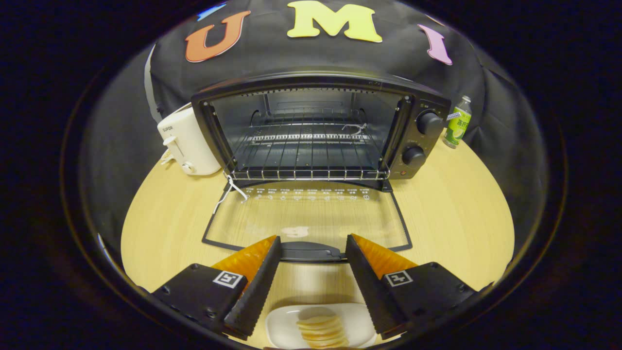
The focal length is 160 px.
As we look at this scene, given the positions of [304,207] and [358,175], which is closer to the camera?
[358,175]

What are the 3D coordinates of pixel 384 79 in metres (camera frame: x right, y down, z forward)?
(0.071, -0.120, 0.119)

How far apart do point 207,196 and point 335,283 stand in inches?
10.64

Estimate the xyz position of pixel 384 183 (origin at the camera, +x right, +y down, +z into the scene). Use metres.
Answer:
(0.101, 0.003, 0.216)

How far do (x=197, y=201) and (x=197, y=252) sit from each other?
0.116 m

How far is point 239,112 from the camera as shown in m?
0.219

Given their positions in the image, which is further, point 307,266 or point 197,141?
point 197,141

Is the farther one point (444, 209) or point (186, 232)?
point (444, 209)

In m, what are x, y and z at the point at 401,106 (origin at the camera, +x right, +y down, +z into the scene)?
(0.100, -0.099, 0.145)

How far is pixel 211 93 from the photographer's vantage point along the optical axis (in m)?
0.123

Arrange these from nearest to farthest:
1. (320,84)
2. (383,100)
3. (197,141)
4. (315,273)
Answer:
1. (320,84)
2. (315,273)
3. (383,100)
4. (197,141)

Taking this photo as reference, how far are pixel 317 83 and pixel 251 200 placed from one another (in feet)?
0.696

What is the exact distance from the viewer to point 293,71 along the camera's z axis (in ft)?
0.415

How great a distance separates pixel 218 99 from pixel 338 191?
0.228 meters

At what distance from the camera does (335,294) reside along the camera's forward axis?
14.2cm

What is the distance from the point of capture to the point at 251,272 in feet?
0.266

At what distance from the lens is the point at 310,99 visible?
330 millimetres

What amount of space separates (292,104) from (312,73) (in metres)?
0.238

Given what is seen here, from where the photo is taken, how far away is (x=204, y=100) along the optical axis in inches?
5.08

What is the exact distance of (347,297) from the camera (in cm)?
13.7

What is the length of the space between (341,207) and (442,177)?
0.253 metres

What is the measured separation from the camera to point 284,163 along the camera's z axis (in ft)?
0.804

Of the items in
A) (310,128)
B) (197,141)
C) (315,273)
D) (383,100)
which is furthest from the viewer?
(310,128)
